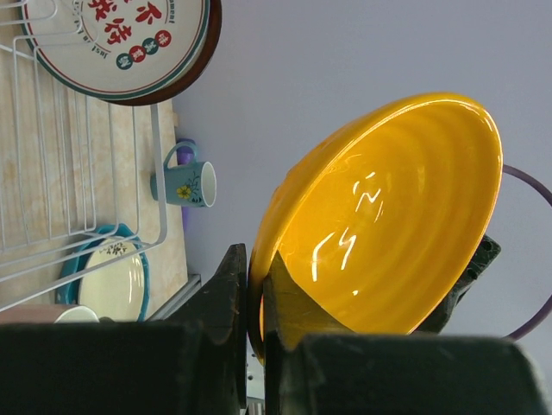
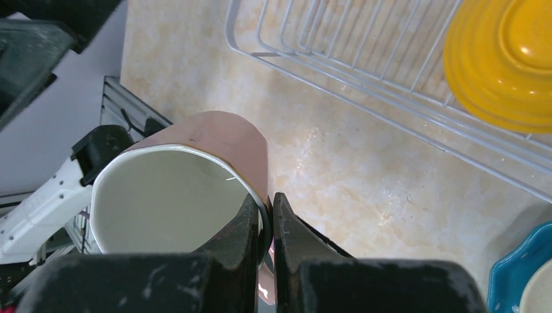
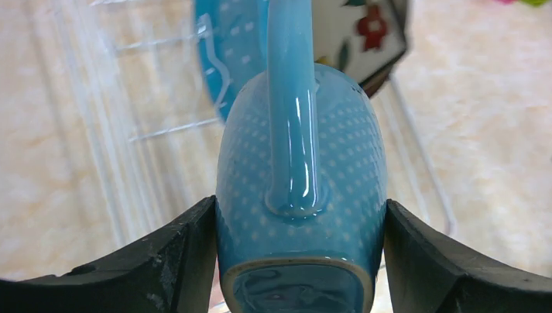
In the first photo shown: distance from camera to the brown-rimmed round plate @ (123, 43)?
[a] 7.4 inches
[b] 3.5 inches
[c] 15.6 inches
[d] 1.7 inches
[c] 15.6 inches
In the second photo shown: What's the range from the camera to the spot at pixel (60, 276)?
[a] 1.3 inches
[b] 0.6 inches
[a] 1.3 inches
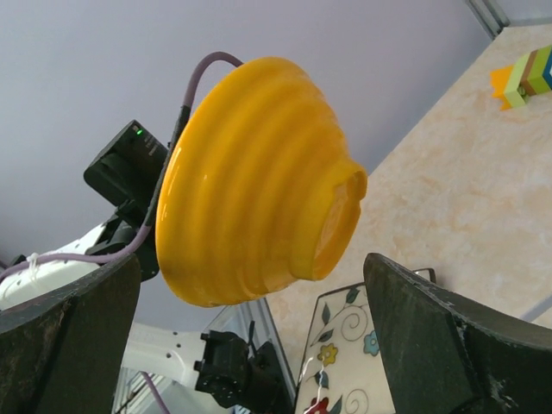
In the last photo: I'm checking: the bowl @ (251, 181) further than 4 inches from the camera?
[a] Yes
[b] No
[a] Yes
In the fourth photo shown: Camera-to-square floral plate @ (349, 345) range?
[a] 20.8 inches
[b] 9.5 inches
[a] 20.8 inches
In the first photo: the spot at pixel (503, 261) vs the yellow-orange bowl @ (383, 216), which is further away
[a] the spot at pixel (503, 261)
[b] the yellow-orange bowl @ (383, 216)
[a] the spot at pixel (503, 261)
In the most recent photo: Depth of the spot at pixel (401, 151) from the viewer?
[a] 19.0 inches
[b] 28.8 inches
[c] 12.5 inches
[b] 28.8 inches
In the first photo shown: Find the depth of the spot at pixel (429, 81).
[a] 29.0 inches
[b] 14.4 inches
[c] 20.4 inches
[a] 29.0 inches
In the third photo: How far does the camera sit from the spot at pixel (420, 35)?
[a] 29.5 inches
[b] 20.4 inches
[b] 20.4 inches
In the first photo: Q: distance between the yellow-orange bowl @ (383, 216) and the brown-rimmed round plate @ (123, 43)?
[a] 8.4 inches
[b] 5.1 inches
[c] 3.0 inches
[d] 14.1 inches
[d] 14.1 inches
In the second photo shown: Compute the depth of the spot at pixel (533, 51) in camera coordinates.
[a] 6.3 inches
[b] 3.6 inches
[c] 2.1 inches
[a] 6.3 inches
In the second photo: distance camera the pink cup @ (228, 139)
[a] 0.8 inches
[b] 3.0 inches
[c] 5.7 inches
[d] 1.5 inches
[c] 5.7 inches
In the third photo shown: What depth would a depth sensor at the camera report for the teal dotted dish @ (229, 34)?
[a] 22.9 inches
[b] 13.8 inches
[b] 13.8 inches
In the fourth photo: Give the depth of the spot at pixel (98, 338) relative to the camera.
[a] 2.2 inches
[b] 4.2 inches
[b] 4.2 inches
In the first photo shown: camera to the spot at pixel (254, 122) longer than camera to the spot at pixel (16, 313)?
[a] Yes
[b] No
[a] Yes
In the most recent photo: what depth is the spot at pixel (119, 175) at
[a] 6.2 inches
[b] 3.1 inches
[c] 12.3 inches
[c] 12.3 inches
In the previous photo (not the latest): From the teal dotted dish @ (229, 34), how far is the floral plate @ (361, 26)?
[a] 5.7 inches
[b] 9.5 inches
[a] 5.7 inches
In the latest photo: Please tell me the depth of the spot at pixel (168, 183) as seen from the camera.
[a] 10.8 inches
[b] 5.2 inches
[b] 5.2 inches
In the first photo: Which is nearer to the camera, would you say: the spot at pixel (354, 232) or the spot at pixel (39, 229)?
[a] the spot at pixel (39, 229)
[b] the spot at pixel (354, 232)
[b] the spot at pixel (354, 232)
